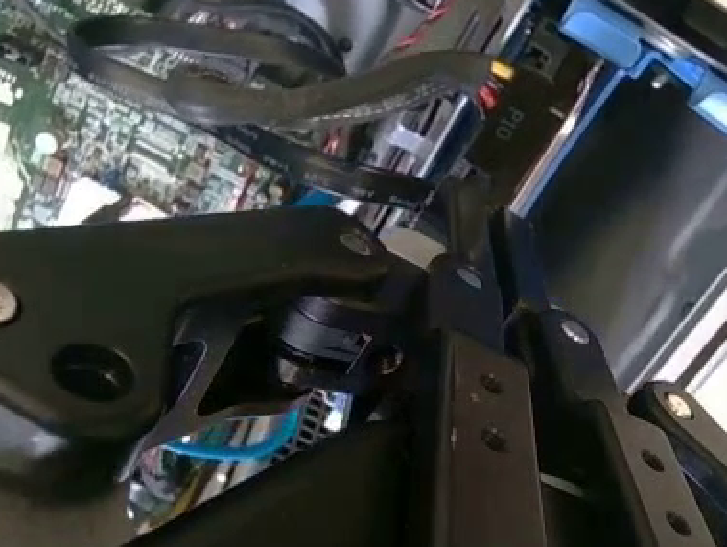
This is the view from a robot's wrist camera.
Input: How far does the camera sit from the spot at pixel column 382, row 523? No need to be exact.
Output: 78 mm
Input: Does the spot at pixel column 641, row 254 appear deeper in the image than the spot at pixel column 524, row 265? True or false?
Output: True
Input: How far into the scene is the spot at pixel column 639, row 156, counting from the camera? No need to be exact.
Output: 240 mm
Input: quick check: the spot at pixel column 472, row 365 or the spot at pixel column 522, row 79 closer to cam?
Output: The spot at pixel column 472, row 365
